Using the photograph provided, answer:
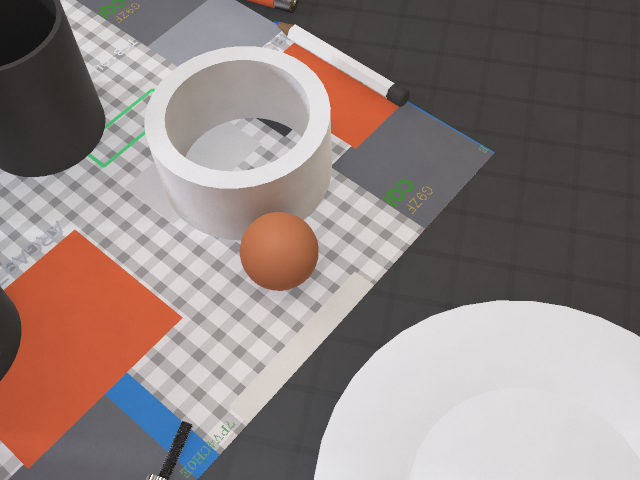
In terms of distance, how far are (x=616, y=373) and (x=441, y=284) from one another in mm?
94

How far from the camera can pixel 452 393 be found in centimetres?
36.6

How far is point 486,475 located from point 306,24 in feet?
1.00

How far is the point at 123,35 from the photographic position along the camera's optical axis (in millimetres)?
508

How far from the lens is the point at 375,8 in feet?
1.69

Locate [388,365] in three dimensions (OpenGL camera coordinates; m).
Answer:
(0.032, -0.059, -0.367)

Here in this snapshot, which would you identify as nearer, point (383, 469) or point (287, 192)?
point (383, 469)

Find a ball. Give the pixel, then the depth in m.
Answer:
(279, 251), 0.374 m

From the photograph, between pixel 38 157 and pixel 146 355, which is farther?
pixel 38 157

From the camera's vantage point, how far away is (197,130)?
1.492 ft

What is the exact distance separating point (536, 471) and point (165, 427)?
0.17 meters

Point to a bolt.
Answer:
(173, 453)

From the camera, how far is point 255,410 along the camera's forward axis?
0.37 metres

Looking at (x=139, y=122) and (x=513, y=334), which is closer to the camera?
(x=513, y=334)

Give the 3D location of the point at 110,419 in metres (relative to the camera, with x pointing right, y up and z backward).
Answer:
(-0.100, -0.085, -0.371)

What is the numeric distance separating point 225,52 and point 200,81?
0.02 meters

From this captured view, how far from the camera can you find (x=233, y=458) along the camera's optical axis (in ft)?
1.18

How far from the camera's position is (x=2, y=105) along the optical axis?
0.40 metres

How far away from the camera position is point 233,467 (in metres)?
0.36
